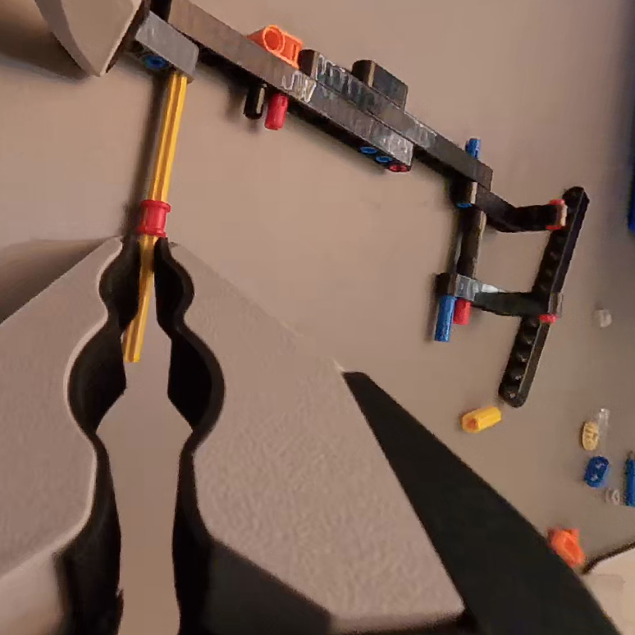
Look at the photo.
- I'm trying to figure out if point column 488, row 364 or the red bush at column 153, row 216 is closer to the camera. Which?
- the red bush at column 153, row 216
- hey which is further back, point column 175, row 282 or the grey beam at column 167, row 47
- the grey beam at column 167, row 47
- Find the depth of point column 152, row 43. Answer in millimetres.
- 141 millimetres
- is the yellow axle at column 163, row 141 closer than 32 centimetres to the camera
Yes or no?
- yes
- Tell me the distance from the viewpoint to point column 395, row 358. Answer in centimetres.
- 23.4 centimetres
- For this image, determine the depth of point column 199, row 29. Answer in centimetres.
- 15.2 centimetres
